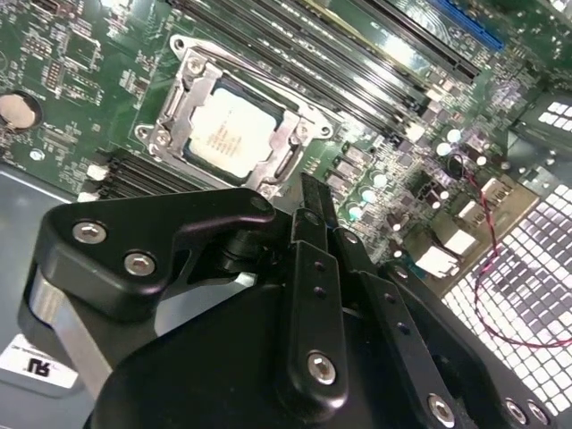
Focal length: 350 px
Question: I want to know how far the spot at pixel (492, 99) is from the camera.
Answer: Roughly 20.7 cm

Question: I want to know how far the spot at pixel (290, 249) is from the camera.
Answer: Roughly 10.0 cm

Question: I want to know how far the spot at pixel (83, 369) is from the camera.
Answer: Roughly 6.6 cm

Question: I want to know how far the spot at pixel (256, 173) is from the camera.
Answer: Roughly 22.0 cm

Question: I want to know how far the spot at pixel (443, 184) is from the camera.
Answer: Roughly 23.0 cm

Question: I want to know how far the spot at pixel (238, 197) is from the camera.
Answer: Roughly 11.0 cm

